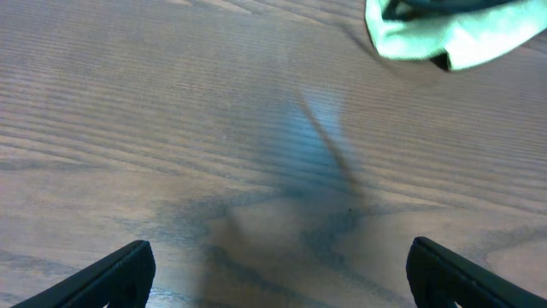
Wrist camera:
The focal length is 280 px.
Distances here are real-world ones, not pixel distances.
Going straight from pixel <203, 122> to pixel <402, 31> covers 21.1cm.
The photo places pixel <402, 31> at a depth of 27.1cm.
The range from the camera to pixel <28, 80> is 22.0cm.
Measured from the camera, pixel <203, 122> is 21.8cm away.
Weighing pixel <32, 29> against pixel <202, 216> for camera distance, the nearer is pixel <202, 216>.
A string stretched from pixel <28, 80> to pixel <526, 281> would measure 39.7cm.
